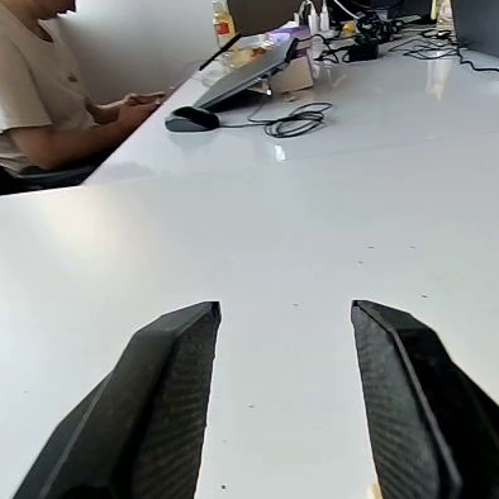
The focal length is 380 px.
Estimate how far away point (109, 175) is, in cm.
65.2
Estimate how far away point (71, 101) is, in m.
1.03
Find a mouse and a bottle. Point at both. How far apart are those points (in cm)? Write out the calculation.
Mouse: at (188, 118), depth ≈ 74.8 cm
Bottle: at (224, 23), depth ≈ 113.7 cm
Gap across the image ≈ 45.0 cm
Depth gap = 113.7 - 74.8 = 38.9 cm
Total distance = √(gap across the image² + depth gap²) = √(45.0² + 38.9²) = 59.5 cm
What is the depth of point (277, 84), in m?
0.85
